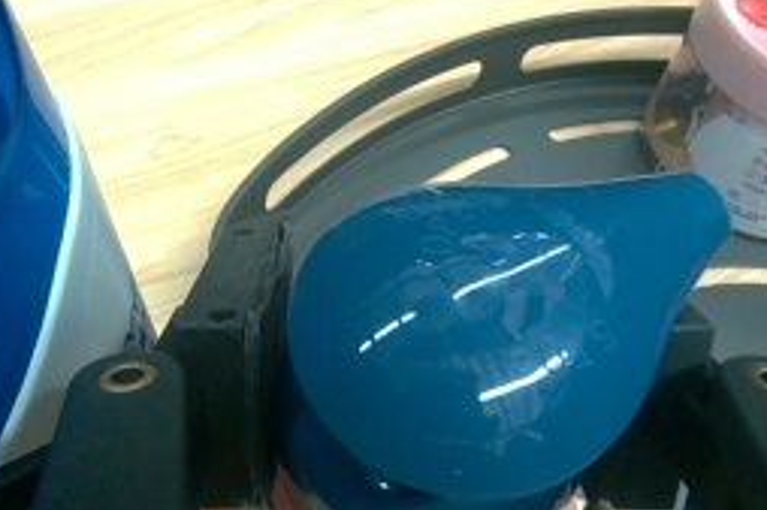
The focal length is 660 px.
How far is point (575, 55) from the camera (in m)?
0.308
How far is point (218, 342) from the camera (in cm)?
7.6
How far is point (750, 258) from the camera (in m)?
0.249
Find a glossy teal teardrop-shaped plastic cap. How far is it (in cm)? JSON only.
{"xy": [493, 339], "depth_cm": 7.2}
